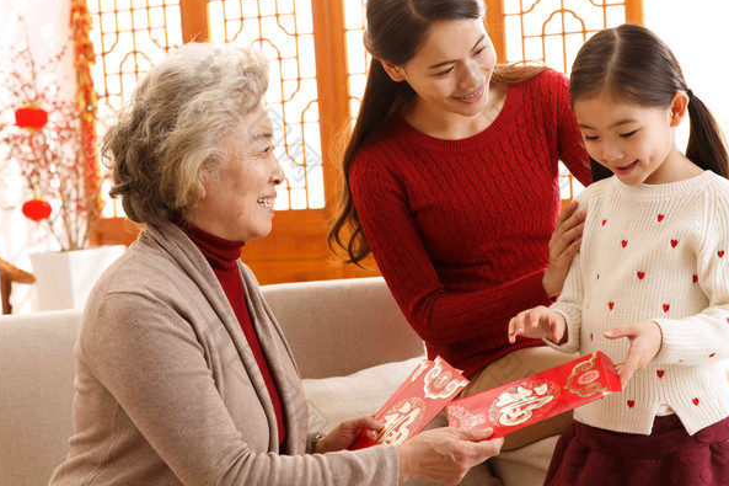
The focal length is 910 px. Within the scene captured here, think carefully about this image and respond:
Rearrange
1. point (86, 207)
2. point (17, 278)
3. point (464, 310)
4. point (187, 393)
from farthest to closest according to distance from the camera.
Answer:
point (86, 207), point (17, 278), point (464, 310), point (187, 393)

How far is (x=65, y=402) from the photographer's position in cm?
195

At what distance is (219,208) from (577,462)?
0.70m

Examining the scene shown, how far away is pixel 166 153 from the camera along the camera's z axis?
1.38 m

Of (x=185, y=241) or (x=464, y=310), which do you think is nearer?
(x=185, y=241)

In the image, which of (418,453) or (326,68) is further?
(326,68)

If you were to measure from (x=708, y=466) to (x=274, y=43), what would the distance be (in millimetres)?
3659

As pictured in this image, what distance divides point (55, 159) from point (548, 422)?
9.26 feet

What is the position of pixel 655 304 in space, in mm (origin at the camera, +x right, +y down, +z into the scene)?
(431, 91, 1342)

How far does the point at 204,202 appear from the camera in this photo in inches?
56.8

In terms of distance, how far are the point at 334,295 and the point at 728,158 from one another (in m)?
1.09

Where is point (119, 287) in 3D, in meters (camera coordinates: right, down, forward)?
(-0.35, 0.06, 1.31)

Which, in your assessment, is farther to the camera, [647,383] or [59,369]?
[59,369]

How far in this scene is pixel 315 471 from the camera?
134 centimetres

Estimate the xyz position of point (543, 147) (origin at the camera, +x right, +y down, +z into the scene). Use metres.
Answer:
(0.39, -0.21, 1.98)

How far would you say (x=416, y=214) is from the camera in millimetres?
1978

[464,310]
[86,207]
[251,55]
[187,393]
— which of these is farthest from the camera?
[86,207]

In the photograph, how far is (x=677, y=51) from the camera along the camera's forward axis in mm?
3577

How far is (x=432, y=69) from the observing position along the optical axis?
1.79m

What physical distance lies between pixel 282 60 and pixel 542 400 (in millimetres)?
3550

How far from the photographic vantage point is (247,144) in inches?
57.2

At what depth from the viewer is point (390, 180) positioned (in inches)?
76.6

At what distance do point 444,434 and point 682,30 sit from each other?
8.93ft
